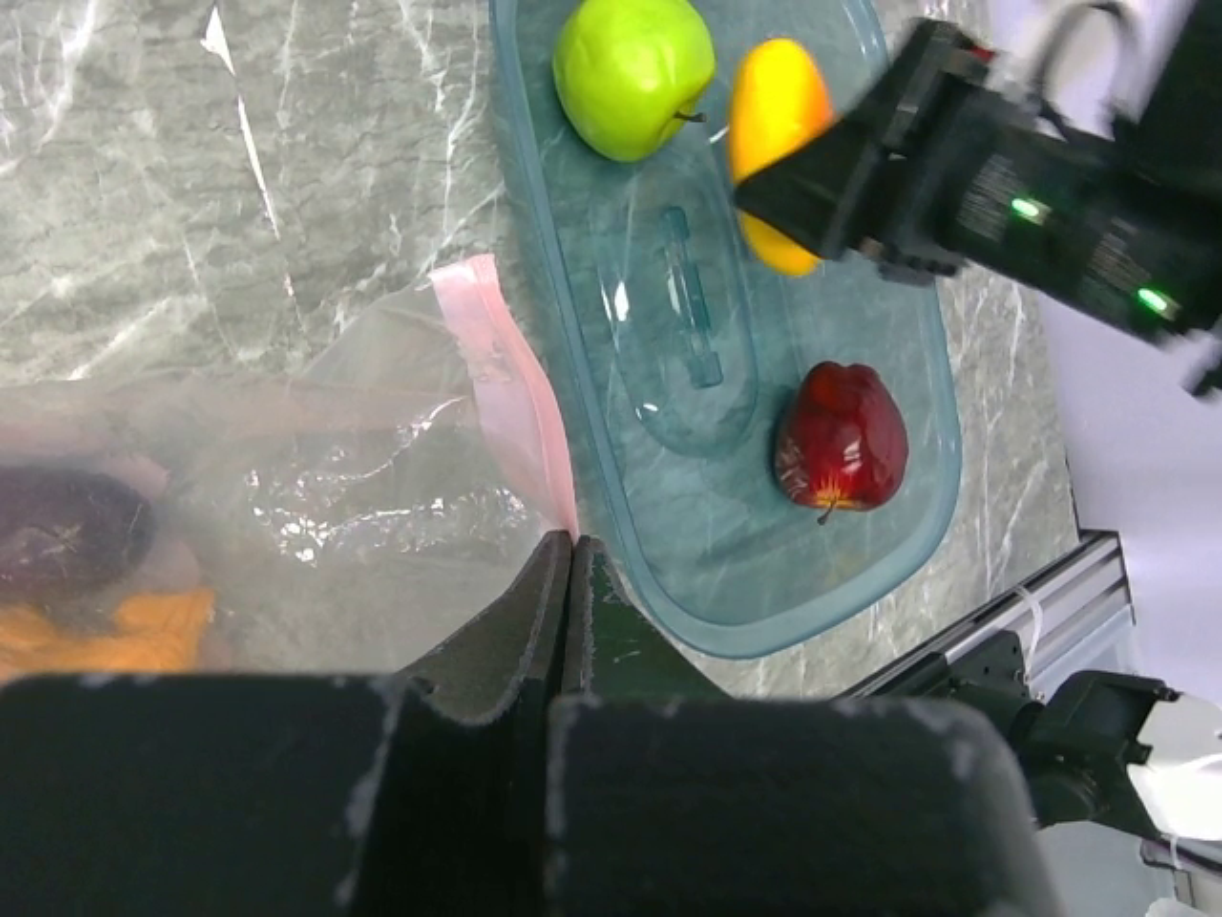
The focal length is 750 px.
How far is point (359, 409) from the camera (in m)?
0.340
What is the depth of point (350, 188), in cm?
34.1
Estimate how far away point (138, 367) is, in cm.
29.6
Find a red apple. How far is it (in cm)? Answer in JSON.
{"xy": [842, 440], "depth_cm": 42.0}
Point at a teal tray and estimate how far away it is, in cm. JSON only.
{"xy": [676, 348], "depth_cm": 43.4}
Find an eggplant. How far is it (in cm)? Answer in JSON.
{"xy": [79, 530], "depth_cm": 26.9}
